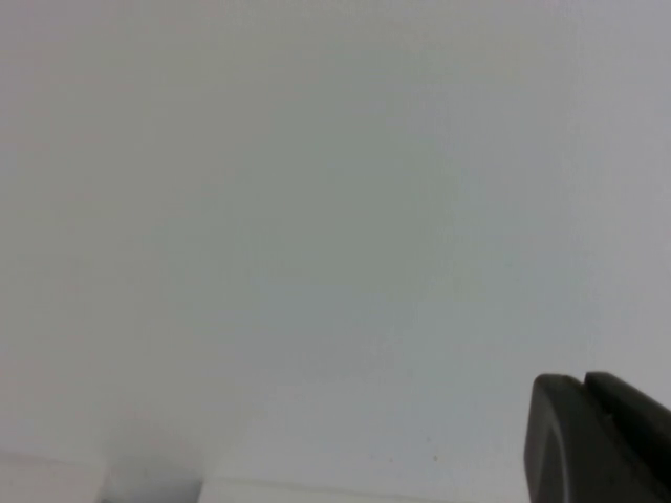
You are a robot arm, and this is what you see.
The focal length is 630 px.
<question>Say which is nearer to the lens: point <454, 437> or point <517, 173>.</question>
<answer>point <517, 173></answer>
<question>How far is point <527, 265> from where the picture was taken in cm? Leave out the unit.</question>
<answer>51.7</answer>
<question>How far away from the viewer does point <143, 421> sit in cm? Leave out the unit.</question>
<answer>56.6</answer>
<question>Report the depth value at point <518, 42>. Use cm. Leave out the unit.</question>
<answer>42.3</answer>
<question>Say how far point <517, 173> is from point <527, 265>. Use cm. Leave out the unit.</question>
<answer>8.6</answer>
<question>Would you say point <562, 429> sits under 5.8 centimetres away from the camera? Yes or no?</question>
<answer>no</answer>
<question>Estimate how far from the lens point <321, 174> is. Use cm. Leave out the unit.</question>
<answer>48.1</answer>
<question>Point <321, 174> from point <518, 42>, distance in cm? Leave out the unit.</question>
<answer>16.4</answer>
